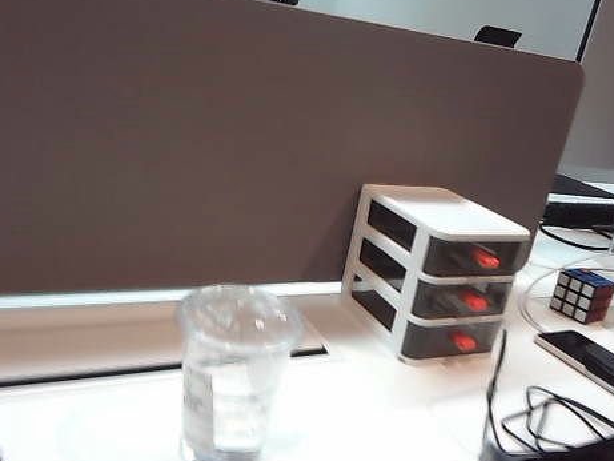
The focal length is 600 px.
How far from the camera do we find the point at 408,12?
4332 mm

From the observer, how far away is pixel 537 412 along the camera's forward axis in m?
0.62

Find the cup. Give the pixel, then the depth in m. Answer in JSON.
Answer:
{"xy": [236, 372], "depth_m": 0.419}

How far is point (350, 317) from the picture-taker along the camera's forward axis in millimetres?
749

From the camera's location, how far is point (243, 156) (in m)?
0.67

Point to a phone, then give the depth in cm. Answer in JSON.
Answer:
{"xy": [610, 369], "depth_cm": 71.9}

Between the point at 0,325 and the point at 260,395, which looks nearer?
the point at 260,395

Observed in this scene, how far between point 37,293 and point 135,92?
0.772 ft

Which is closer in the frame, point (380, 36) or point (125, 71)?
point (125, 71)

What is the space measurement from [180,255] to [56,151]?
0.18 m

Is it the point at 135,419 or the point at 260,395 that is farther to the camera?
the point at 135,419

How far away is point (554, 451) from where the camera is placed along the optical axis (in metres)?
0.55

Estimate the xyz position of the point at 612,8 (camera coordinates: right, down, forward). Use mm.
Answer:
(606, -441, 1214)

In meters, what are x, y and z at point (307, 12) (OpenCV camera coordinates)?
(0.000, -0.227, 0.630)

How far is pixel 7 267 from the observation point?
60.5 centimetres

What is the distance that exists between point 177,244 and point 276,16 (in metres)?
0.27

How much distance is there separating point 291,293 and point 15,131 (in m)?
0.38

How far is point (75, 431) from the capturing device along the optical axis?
475mm

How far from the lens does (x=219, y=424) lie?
0.44m
